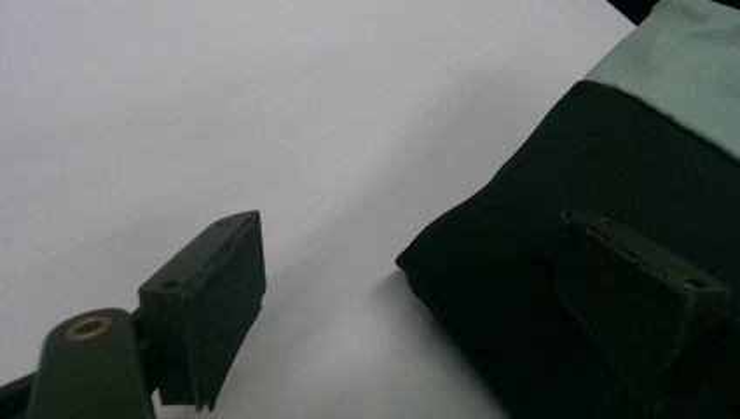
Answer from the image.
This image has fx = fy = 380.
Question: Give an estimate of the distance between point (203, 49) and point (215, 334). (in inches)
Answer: About 6 in

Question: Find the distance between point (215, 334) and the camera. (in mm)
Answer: About 72 mm

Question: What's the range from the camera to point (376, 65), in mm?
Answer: About 200 mm

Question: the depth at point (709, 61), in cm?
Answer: About 13 cm

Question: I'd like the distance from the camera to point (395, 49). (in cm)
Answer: About 21 cm

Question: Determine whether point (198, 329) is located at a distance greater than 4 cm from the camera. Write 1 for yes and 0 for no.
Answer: 1

